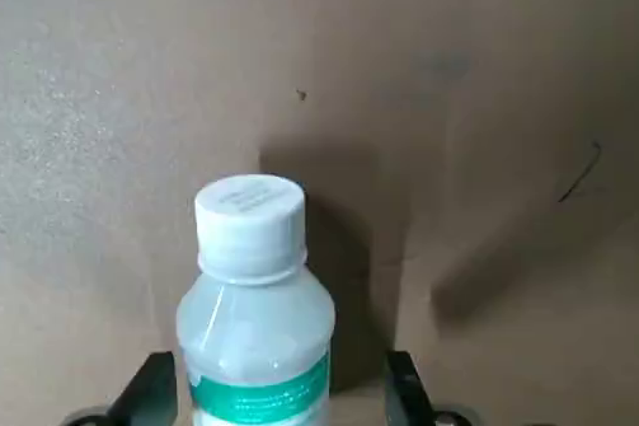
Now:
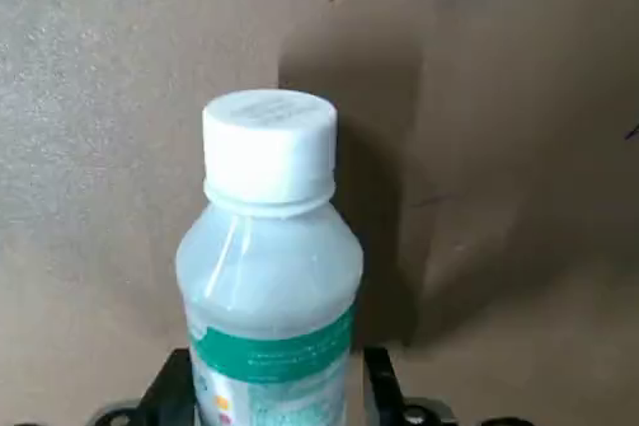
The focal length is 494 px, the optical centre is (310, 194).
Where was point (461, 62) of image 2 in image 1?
[412, 145]
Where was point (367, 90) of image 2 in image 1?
[335, 169]
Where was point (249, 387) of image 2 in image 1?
out of view
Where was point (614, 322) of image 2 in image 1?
[567, 357]
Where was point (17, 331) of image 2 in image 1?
[37, 378]
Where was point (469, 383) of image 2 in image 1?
hidden
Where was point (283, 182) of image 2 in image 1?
[261, 258]
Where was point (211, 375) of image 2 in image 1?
[205, 417]
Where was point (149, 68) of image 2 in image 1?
[151, 155]
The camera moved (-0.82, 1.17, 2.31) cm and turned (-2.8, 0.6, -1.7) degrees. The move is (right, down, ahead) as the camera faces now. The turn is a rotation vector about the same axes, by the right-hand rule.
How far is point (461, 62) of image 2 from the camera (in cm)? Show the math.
Same point in image 1: (412, 145)
Lens distortion: small
With the camera's turn undone = (412, 145) rotated by (2.8, -0.6, 1.7) degrees = (409, 124)
Disparity in y = 124 - 62 = 62 px
Pixels from centre = 124 - 194 = -70 px
Depth = (focal length * move down - pixels from centre * move ahead) / disparity = (494 * 1.17 - (-70) * 2.31) / 62 = (577.98 - (-161.7)) / 62 = 739.68 / 62 = 11.9 cm
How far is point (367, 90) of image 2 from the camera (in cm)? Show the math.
Same point in image 1: (335, 169)
Lens distortion: small
With the camera's turn undone = (335, 169) rotated by (2.8, -0.6, 1.7) degrees = (331, 145)
Disparity in y = 145 - 90 = 55 px
Pixels from centre = 145 - 194 = -49 px
Depth = (focal length * move down - pixels from centre * move ahead) / disparity = (494 * 1.17 - (-49) * 2.31) / 55 = (577.98 - (-113.19)) / 55 = 691.17 / 55 = 12.6 cm
